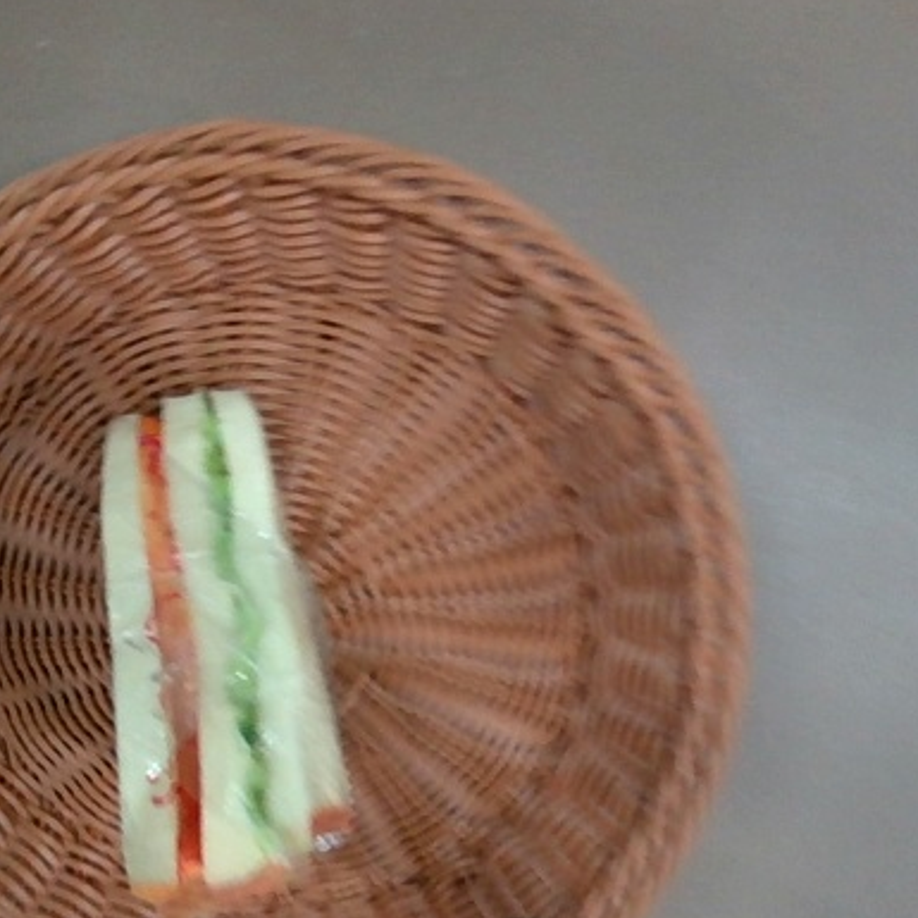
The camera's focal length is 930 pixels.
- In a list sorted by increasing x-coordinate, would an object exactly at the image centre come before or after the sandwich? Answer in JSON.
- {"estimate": "after"}
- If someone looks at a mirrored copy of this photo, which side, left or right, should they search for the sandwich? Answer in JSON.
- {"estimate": "right"}
